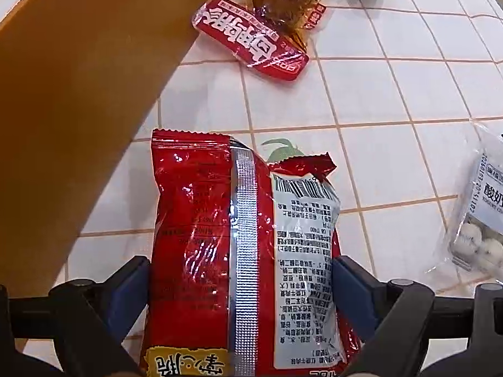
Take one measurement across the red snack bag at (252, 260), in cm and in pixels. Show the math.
Real size ≈ 6.4 cm
Endpoints: (152, 256), (329, 264)
Apparent size = sqrt((329 - 152)^2 + (264 - 256)^2) = 177 px
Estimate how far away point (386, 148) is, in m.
0.221
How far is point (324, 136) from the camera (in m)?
0.221
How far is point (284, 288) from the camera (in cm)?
13.6
